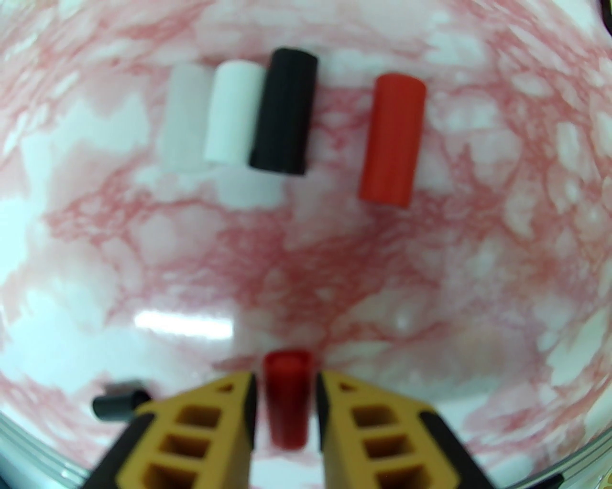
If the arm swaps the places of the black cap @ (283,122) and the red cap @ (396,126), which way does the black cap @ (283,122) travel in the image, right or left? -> right
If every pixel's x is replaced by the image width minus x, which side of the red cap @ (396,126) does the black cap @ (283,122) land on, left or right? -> right
